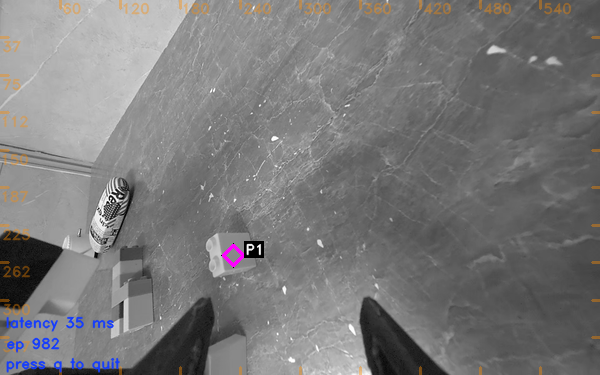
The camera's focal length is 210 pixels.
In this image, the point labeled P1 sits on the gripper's left.
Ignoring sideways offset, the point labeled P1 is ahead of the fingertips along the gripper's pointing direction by 7.8 cm.
